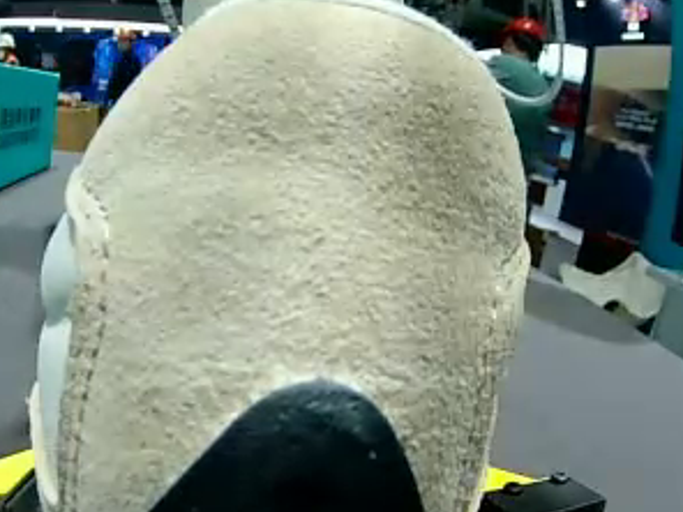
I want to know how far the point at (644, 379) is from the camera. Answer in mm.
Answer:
283 millimeters
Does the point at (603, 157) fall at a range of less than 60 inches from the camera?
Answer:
no
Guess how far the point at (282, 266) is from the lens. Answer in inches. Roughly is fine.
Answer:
2 inches
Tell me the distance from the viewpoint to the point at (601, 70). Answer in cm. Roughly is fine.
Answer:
366 centimeters
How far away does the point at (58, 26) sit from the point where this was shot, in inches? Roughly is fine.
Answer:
149 inches
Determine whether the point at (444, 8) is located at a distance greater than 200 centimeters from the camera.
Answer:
yes
